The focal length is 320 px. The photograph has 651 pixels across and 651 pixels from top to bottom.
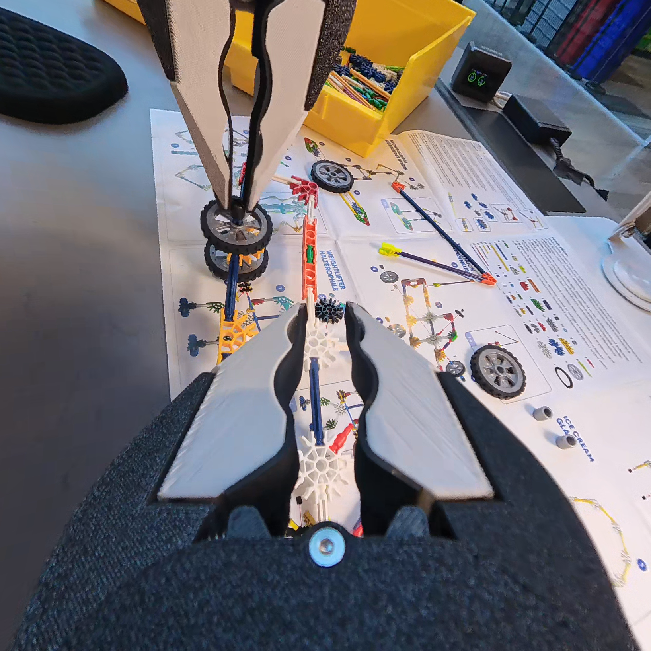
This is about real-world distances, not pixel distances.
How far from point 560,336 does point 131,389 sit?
35.3 cm

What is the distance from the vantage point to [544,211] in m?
0.42

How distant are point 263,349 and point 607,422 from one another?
0.971 ft

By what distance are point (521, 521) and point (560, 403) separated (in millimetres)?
249

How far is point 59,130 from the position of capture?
29.0 cm

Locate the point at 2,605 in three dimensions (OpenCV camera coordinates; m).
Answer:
(-0.133, 0.116, 0.129)

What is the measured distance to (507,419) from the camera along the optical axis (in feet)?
0.77

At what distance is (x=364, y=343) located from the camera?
0.352 feet

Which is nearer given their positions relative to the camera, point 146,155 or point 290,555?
point 290,555

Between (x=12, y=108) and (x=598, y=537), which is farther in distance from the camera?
(x=12, y=108)

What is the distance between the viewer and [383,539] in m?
0.05

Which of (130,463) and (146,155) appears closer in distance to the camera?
(130,463)

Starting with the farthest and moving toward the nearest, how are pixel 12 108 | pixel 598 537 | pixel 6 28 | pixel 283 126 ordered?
1. pixel 6 28
2. pixel 12 108
3. pixel 598 537
4. pixel 283 126

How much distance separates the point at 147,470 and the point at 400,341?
0.261 ft

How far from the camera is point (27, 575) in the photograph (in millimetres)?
135

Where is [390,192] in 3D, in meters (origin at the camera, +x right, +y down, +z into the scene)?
(0.072, -0.144, 0.357)

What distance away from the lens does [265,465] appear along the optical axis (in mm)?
67

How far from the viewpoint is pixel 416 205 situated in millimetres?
347

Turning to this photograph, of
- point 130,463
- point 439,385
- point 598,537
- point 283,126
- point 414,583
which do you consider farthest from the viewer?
point 598,537

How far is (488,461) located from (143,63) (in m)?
0.51

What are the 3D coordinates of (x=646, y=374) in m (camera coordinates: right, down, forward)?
(0.301, 0.047, 0.293)

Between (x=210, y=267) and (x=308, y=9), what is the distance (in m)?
0.15

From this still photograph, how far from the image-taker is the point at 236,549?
5.0 centimetres
